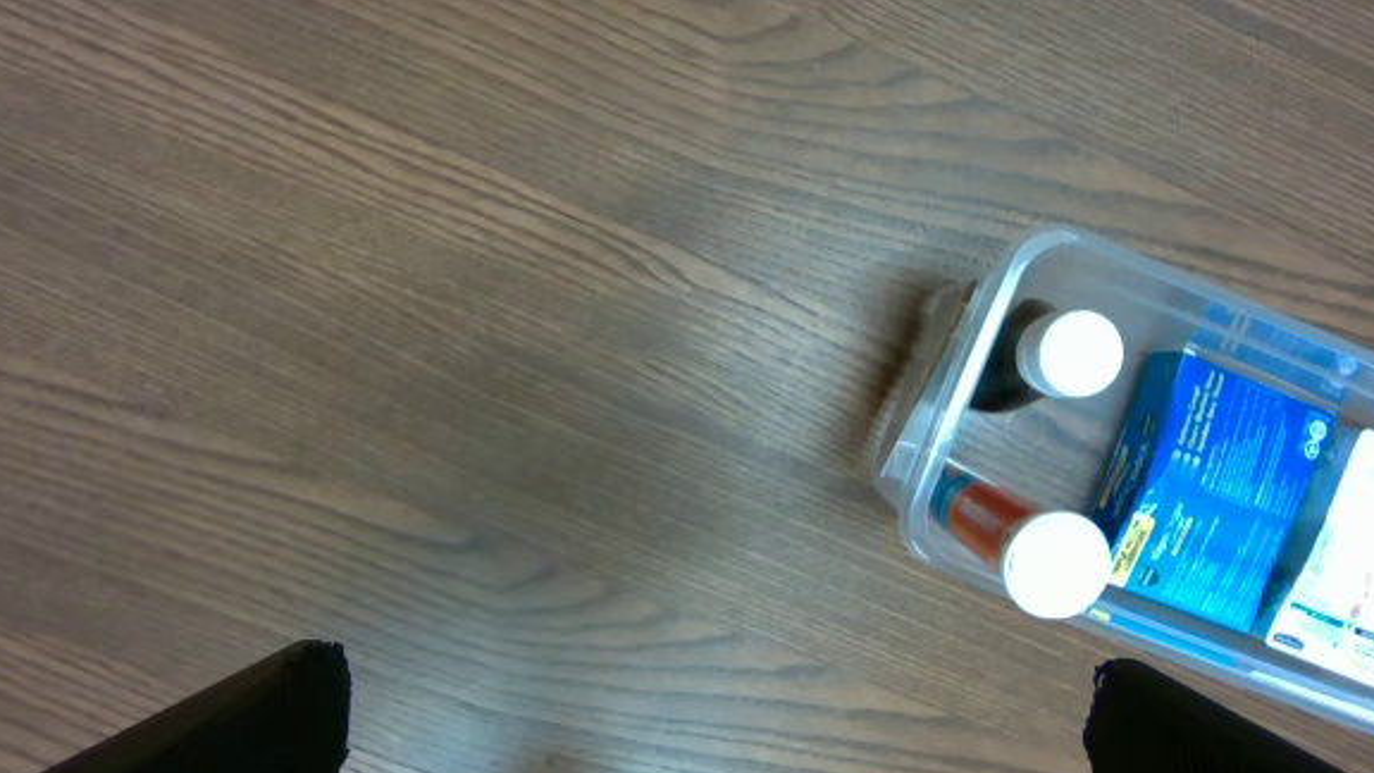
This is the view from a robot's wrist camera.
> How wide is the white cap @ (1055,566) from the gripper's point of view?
Just about 3.4 cm.
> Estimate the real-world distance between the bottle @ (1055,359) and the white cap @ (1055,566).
It's about 6.9 cm.
